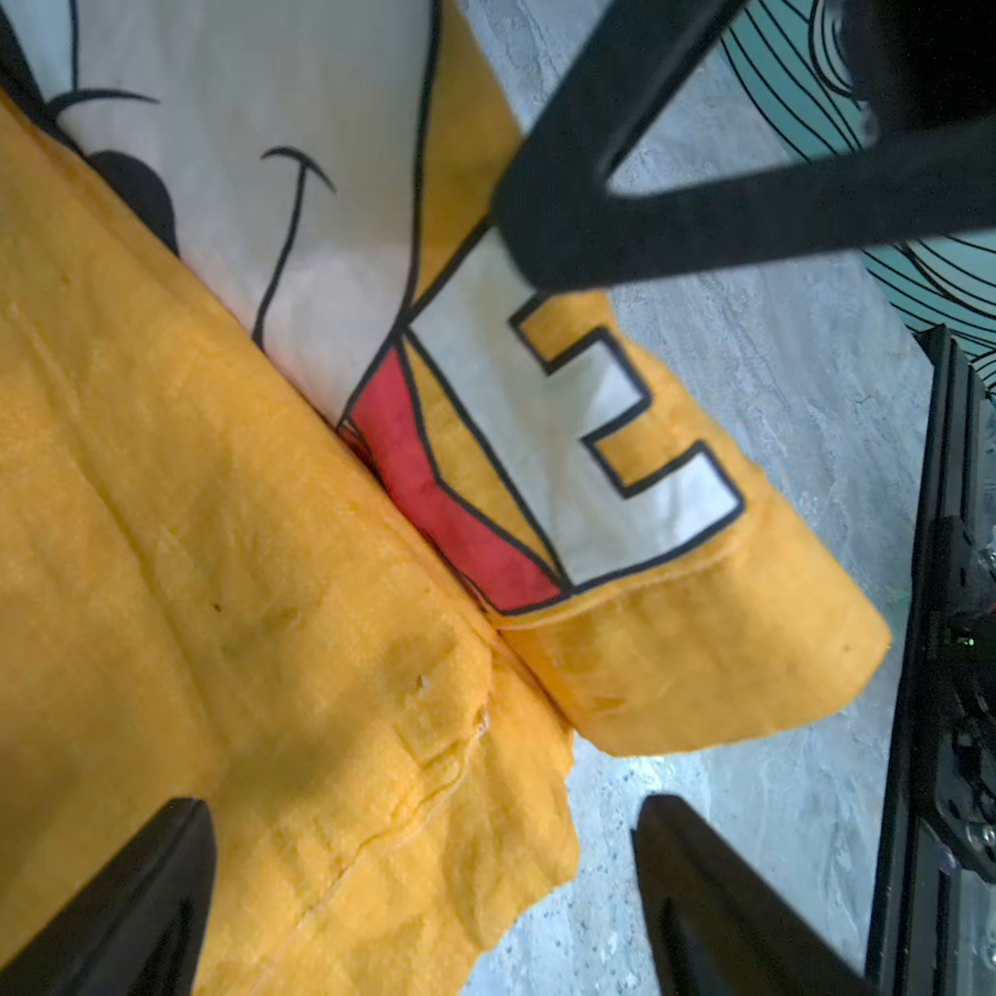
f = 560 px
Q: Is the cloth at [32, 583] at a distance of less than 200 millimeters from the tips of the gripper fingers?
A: Yes
